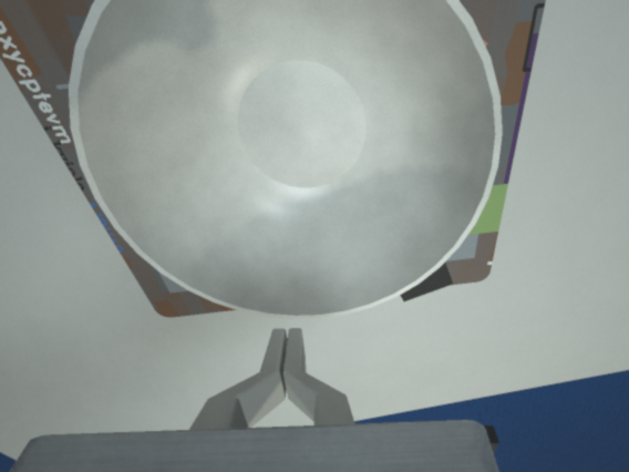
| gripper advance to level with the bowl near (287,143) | 12.0cm |
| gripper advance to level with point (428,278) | 10.3cm |
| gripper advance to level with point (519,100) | 13.0cm |
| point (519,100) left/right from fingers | right: 12.6cm |
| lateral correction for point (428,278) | right: 8.1cm |
